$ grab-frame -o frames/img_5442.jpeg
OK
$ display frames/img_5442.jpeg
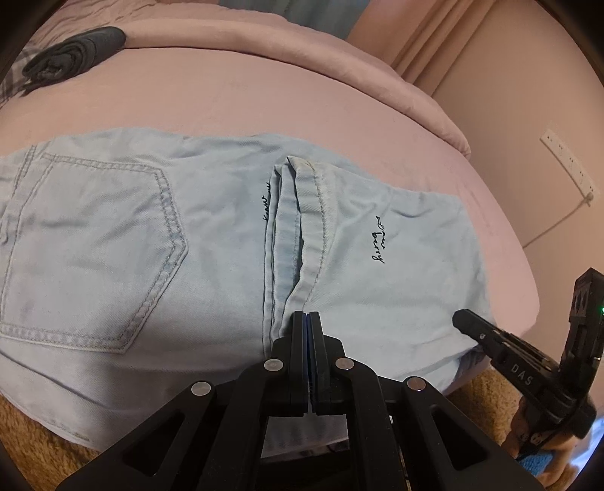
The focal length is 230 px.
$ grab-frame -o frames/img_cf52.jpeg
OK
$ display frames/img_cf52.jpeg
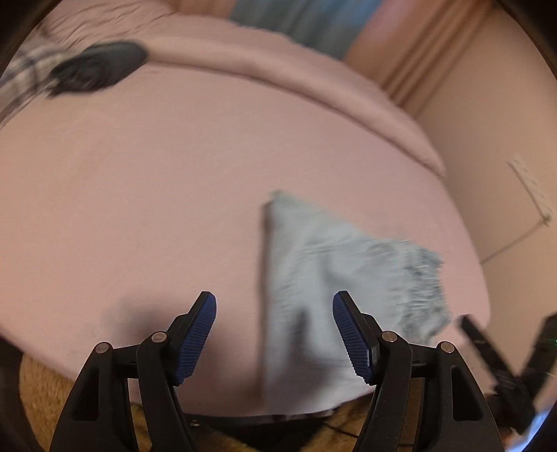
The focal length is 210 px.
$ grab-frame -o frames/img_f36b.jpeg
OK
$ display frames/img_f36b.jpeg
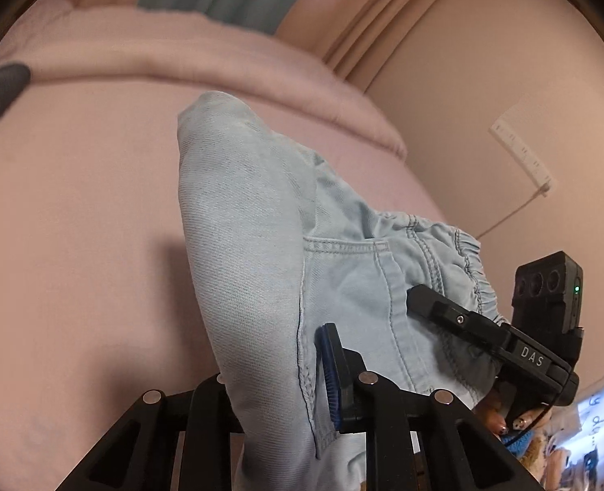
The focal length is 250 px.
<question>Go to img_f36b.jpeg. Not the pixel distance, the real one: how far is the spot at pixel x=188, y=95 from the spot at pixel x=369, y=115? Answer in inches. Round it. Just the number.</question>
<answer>22</answer>
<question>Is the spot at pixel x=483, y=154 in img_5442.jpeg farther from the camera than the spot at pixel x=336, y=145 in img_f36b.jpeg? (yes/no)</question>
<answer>Yes.</answer>
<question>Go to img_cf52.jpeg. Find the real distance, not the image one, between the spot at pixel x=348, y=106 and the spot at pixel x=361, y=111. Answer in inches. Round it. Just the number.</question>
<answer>2</answer>
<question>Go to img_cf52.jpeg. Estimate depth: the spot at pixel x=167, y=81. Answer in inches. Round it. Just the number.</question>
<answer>14</answer>
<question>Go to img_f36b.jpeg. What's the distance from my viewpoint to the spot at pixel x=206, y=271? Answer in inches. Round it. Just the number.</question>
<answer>4</answer>
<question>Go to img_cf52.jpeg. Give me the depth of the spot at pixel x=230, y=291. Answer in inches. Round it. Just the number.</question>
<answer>7</answer>
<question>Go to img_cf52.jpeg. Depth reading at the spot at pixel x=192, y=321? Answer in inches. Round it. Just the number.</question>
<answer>3</answer>
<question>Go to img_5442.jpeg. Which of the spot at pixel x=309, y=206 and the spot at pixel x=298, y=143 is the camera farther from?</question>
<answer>spot at pixel x=298, y=143</answer>
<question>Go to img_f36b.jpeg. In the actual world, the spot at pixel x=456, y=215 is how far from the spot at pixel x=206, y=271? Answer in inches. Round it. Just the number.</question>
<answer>43</answer>
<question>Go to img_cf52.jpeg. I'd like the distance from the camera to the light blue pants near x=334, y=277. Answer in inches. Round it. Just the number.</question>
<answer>8</answer>
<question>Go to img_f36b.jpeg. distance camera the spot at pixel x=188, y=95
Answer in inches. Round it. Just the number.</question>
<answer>16</answer>
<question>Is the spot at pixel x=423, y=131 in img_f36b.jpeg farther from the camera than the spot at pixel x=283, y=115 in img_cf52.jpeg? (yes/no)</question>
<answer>Yes.</answer>
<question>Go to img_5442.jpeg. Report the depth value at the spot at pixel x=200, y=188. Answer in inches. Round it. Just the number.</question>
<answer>5</answer>
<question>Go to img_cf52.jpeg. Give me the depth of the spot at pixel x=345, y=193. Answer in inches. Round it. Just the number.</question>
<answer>13</answer>
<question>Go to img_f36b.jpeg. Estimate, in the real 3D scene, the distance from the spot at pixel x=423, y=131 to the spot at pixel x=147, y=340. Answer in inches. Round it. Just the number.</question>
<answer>51</answer>
